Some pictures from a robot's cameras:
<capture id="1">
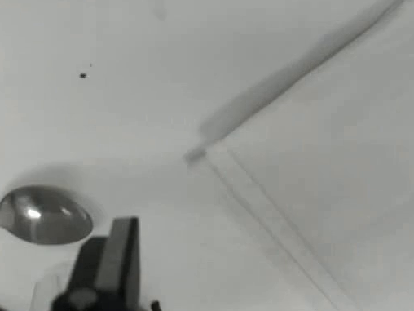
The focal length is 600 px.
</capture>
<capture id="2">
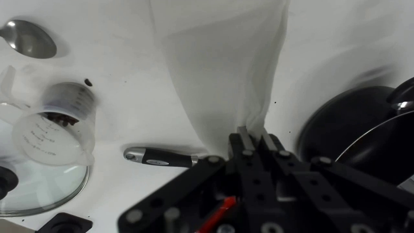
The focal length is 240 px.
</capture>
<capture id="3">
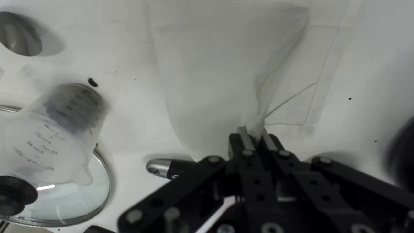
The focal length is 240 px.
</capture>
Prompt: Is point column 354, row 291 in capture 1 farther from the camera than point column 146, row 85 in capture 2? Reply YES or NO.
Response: YES

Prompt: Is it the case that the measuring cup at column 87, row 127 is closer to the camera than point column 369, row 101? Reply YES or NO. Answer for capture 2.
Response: YES

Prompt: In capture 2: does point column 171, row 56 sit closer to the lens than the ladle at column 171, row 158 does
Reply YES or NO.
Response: YES

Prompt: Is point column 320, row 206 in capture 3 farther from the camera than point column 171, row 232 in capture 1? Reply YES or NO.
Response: NO

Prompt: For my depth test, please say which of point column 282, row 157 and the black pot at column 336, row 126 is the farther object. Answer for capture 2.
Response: the black pot at column 336, row 126

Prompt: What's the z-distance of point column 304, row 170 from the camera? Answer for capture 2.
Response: ~0.113 meters

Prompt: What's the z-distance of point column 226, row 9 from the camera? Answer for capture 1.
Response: ~0.320 meters

